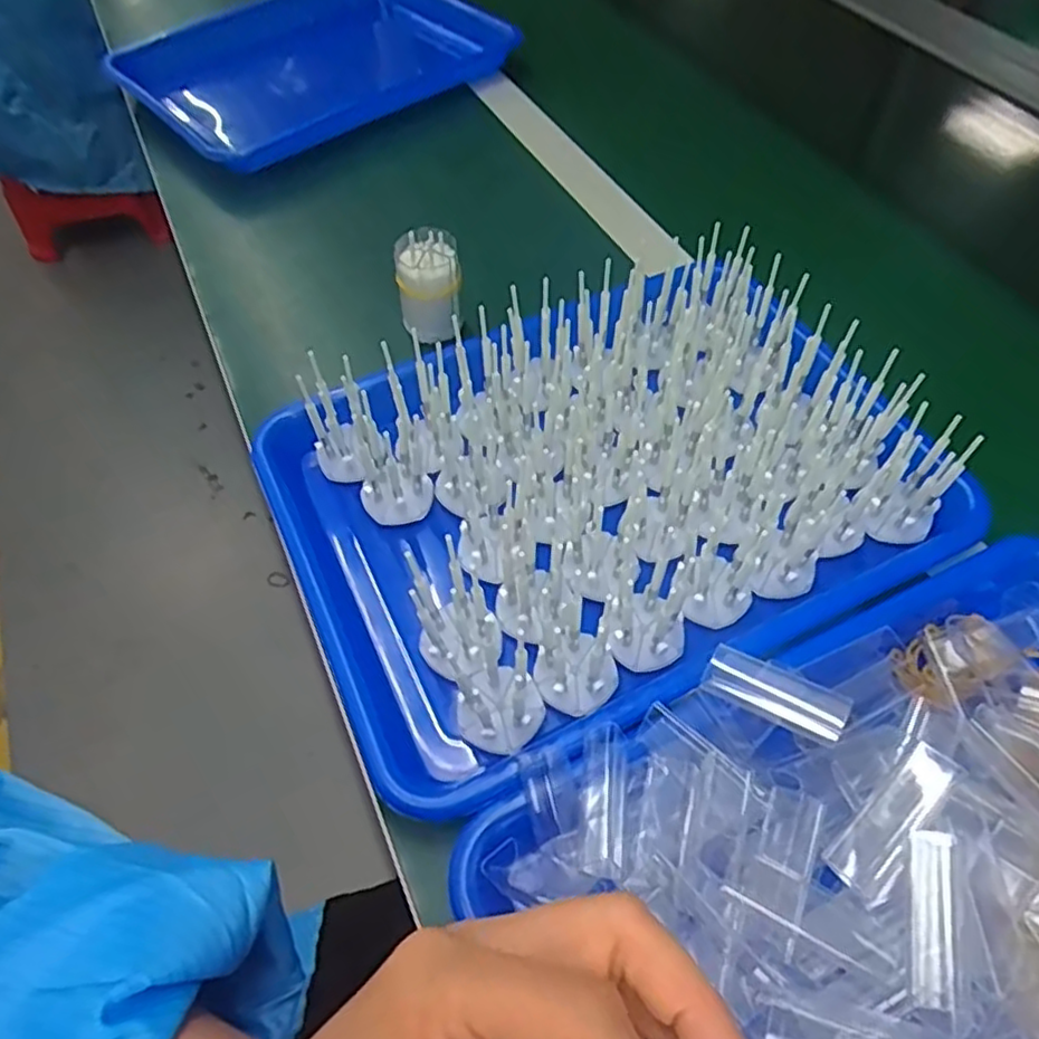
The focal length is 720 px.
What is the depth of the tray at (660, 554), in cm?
39.0
